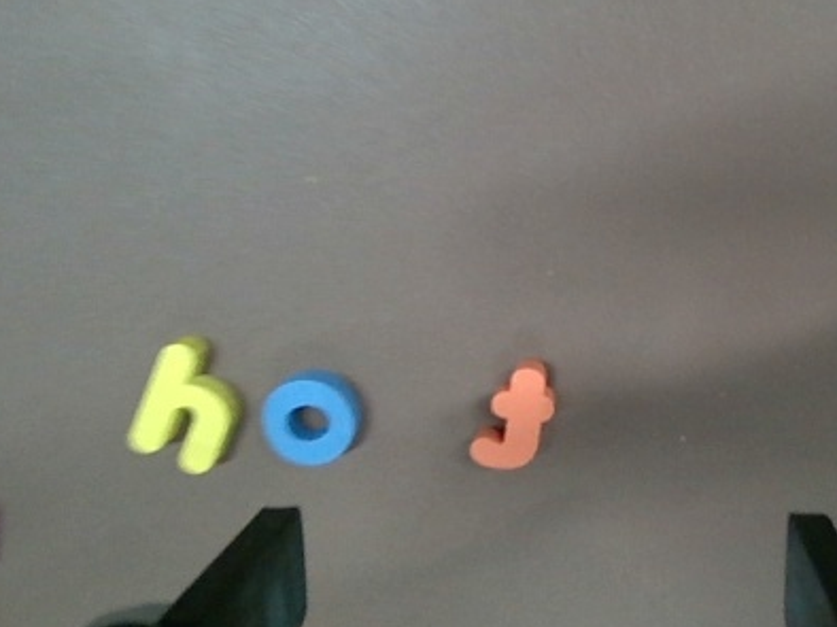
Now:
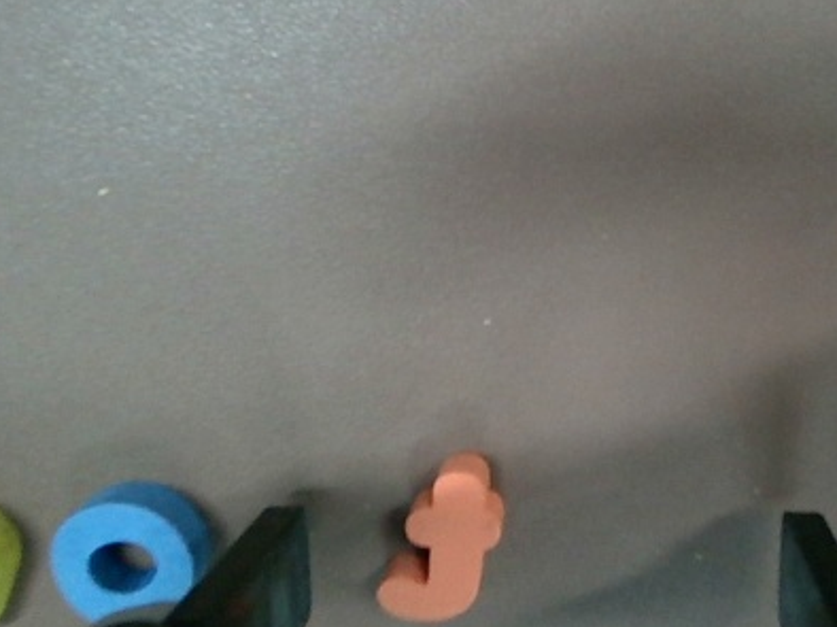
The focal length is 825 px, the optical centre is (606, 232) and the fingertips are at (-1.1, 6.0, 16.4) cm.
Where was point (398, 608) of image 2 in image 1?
[483, 459]
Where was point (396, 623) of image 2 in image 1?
[481, 469]
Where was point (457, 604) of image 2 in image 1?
[523, 458]
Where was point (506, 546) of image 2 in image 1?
[557, 420]
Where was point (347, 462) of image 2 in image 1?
[453, 361]
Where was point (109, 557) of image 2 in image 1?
[298, 417]
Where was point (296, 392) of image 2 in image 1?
[423, 315]
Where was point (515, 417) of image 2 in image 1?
[566, 338]
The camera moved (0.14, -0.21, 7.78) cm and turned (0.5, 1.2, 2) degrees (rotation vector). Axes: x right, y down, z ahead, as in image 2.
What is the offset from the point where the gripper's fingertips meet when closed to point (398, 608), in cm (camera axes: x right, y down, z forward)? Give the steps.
In image 1: (483, 459)
Lens distortion: small
With the camera's turn undone = (483, 459) rotated by (-0.5, -1.2, -2) degrees = (473, 472)
Disparity in y = 472 - 608 = -136 px
Pixels from centre = 472 - 232 = 240 px
Depth = (focal length * move down - pixels from centre * move ahead) / disparity = (825 * (-0.21) - 240 * 7.78) / (-136) = (-173.25 - 1867.2) / (-136) = -2040.45 / (-136) = 15.0 cm
Right of the camera = (x - centre x) * depth / focal length = (398 - 606) * 15.0 / 825 = -3.8 cm
Down from the camera = (y - centre y) * depth / focal length = (608 - 232) * 15.0 / 825 = 6.8 cm
From the fingertips = (right, down, depth) - fingertips = (-3.8, 6.8, 15.0) - (-1.1, 6.0, 16.4) = (-2.7, 0.8, -1.4) cm
If I closed now, would that point be between the fingertips? maybe
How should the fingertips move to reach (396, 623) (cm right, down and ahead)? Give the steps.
In image 1: (481, 469)
Lens distortion: small
With the camera's turn undone = (481, 469) rotated by (-0.5, -1.2, -2) degrees = (471, 482)
Disparity in y = 482 - 623 = -141 px
Pixels from centre = 482 - 232 = 250 px
Depth = (focal length * move down - pixels from centre * move ahead) / disparity = (825 * (-0.21) - 250 * 7.78) / (-141) = (-173.25 - 1945) / (-141) = -2118.25 / (-141) = 15.0 cm
Right of the camera = (x - centre x) * depth / focal length = (396 - 606) * 15.0 / 825 = -3.8 cm
Down from the camera = (y - centre y) * depth / focal length = (623 - 232) * 15.0 / 825 = 7.1 cm
From the fingertips = (right, down, depth) - fingertips = (-3.8, 7.1, 15.0) - (-1.1, 6.0, 16.4) = (-2.7, 1.1, -1.4) cm
If I closed now, would that point be between the fingertips? maybe
